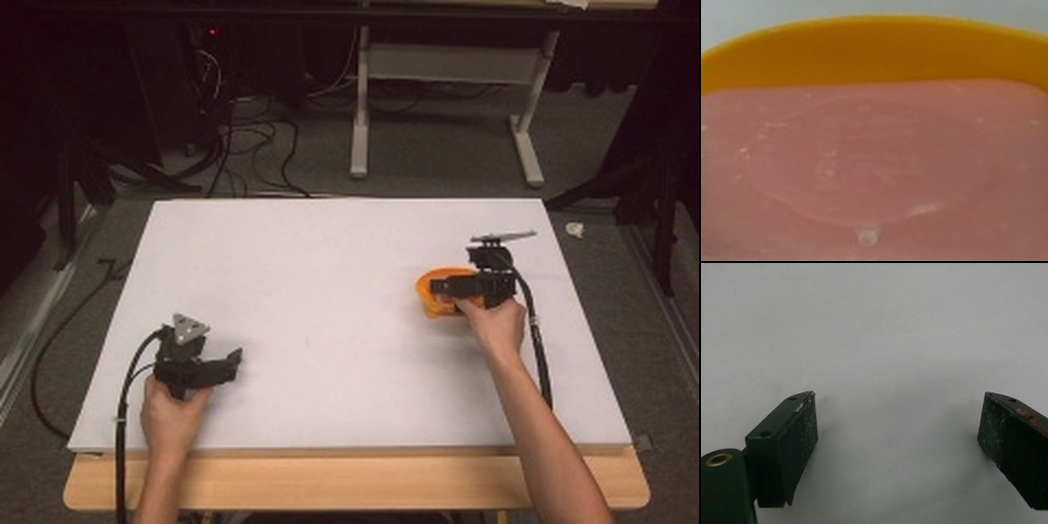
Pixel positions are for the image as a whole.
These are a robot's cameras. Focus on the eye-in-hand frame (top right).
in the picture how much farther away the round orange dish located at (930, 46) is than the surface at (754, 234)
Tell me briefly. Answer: Around 2.4 cm deeper.
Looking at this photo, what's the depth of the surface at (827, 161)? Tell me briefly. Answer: It's 7.9 cm away.
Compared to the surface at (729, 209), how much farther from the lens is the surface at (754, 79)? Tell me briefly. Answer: I'd say 4.1 cm.
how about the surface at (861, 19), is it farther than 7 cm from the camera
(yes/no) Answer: Yes.
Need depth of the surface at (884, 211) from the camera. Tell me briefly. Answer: Depth: 7.3 cm.
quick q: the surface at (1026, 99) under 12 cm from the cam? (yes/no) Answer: Yes.
